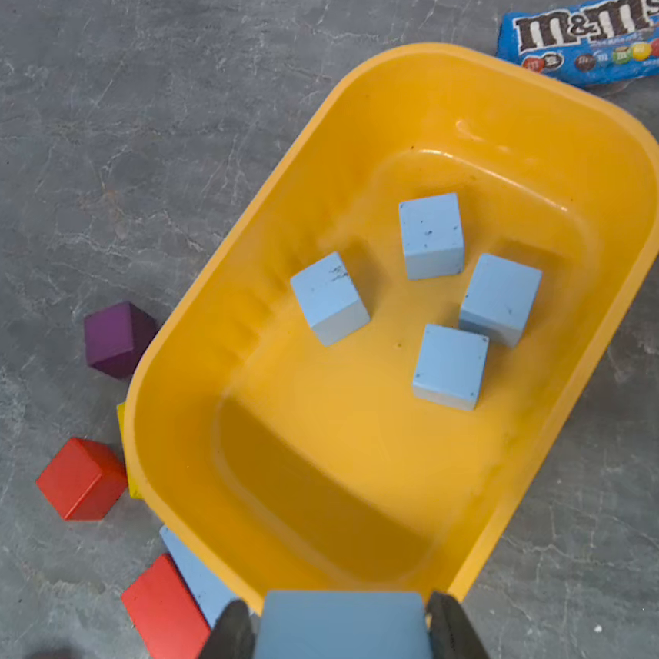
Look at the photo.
The blue block located at (432,233) less wide than 10 mm? Return a boolean. Answer: false
